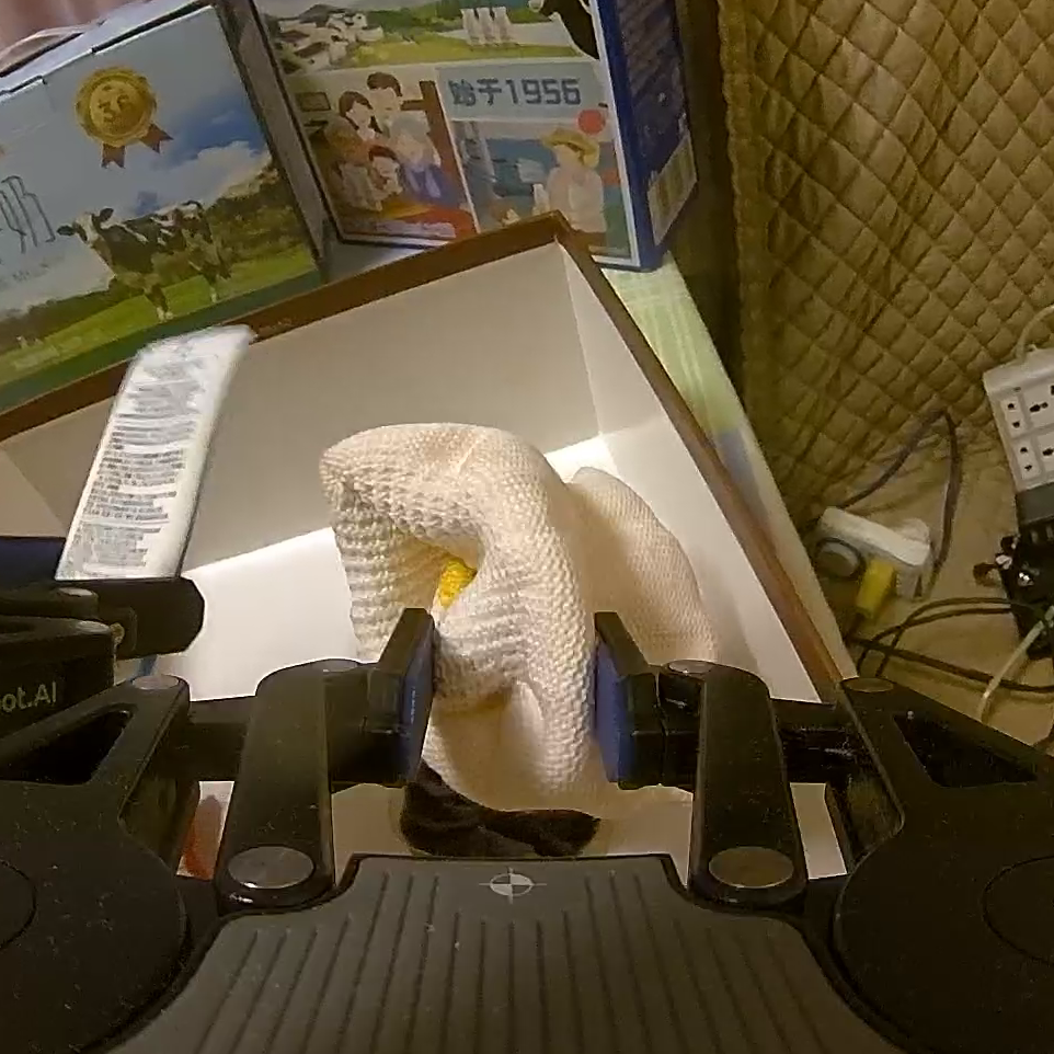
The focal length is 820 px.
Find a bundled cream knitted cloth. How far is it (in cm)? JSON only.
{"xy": [416, 495], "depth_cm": 14.6}
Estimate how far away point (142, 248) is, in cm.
44.6
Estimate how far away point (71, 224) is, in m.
0.423
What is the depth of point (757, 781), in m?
0.070
